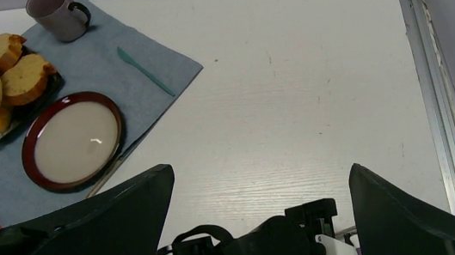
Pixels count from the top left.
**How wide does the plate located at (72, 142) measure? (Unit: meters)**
0.200 meters.

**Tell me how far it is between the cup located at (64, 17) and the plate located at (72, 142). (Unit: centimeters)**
27.5 centimeters.

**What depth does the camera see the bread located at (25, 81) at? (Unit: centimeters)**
65.8 centimeters.

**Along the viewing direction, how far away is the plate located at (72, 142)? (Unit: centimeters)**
64.6 centimeters.

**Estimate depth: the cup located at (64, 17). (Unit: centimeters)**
70.5 centimeters.

